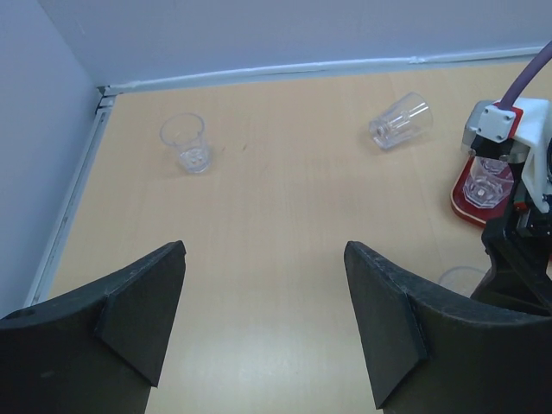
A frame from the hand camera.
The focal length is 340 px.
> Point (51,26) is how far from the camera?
approx. 563 millimetres
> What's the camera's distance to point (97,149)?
approx. 589 millimetres
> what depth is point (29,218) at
approx. 485 millimetres
